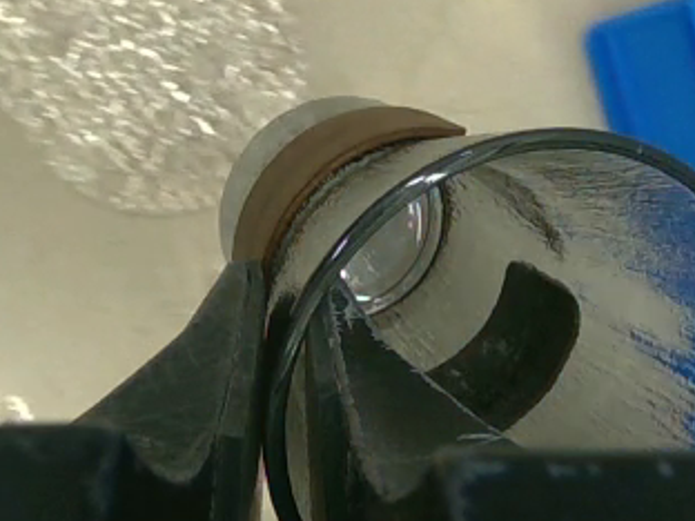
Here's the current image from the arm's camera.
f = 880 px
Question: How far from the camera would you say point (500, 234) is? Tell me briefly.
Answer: 193 mm, roughly.

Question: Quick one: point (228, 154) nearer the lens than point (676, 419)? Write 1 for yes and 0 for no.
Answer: 0

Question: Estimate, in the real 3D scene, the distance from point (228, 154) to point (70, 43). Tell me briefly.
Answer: Roughly 76 mm.

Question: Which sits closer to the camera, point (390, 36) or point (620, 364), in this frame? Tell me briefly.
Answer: That's point (620, 364).

